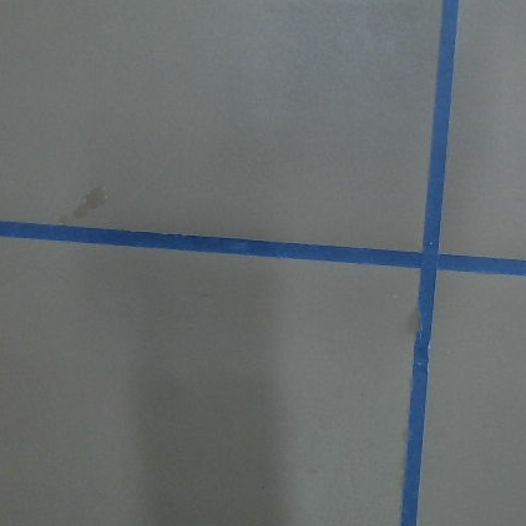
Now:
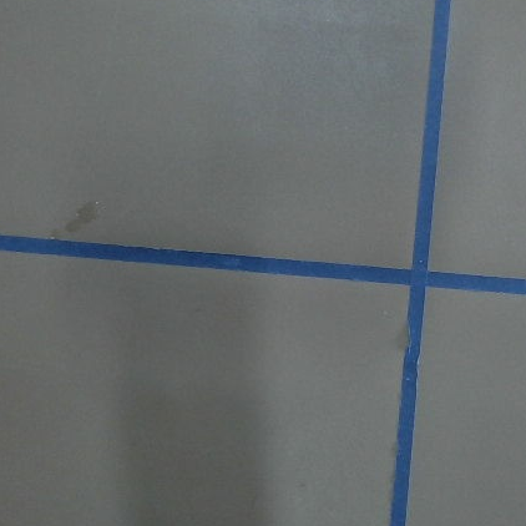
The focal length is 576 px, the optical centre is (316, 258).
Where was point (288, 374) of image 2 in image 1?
[298, 359]
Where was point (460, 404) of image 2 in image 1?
[472, 388]
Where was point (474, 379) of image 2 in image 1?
[486, 363]
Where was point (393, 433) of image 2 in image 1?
[404, 417]
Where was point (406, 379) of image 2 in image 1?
[418, 363]
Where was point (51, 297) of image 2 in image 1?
[60, 283]
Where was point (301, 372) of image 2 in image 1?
[310, 356]
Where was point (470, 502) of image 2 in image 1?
[483, 488]
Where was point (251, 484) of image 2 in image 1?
[261, 469]
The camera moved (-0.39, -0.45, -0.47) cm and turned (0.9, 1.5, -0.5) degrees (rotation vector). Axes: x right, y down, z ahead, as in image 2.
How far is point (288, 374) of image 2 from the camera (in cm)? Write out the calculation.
Match in image 1: (298, 359)
Lens distortion: small
With the camera's turn undone = (298, 359) rotated by (-0.9, -1.5, 0.5) degrees = (282, 368)
Disparity in x = 282 - 288 = -6 px, too small to triangulate
Depth ~ 37.0 cm
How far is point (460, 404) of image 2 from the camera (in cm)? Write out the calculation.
Match in image 1: (472, 388)
Lens distortion: small
With the camera's turn undone = (472, 388) rotated by (-0.9, -1.5, 0.5) degrees = (455, 398)
Disparity in y = 398 - 404 = -6 px, too small to triangulate
Depth ~ 36.9 cm
